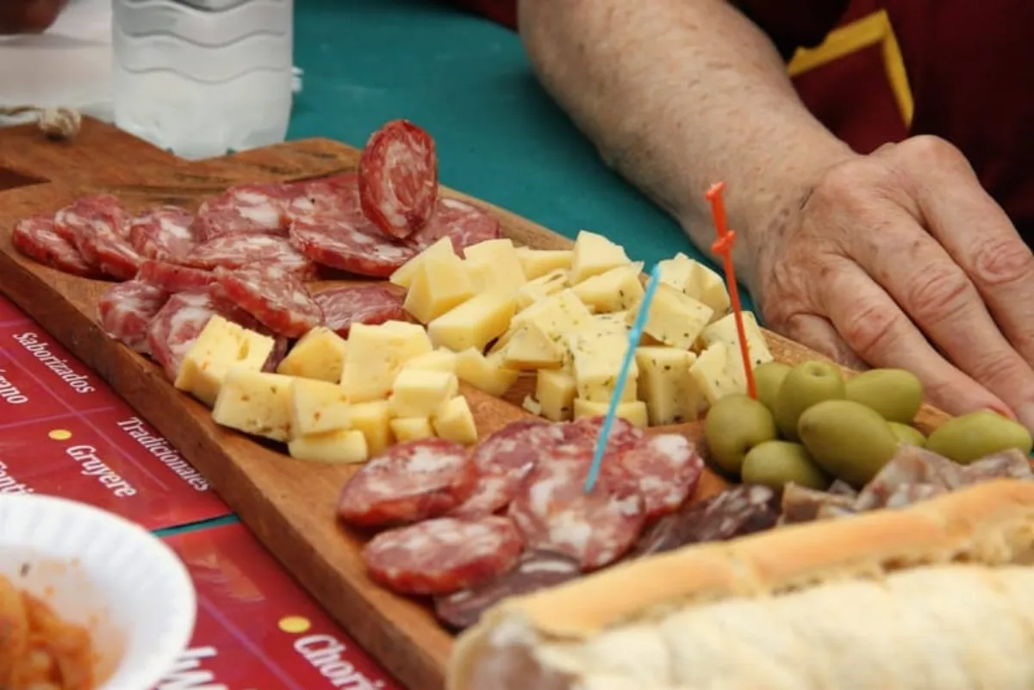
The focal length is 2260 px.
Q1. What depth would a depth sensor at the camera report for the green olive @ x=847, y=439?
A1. Roughly 66.3 cm.

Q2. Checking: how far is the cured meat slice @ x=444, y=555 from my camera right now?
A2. Depth: 61.2 cm.

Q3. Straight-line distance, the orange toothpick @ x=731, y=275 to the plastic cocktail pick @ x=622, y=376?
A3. That's roughly 9.7 cm.

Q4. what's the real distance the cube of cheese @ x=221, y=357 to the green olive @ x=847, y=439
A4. Roughly 20.1 cm in a straight line.

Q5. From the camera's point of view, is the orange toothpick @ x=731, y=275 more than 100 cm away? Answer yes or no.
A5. no

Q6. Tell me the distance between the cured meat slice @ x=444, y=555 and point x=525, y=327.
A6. About 15.1 cm.

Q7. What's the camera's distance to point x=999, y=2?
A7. 94.1 cm.

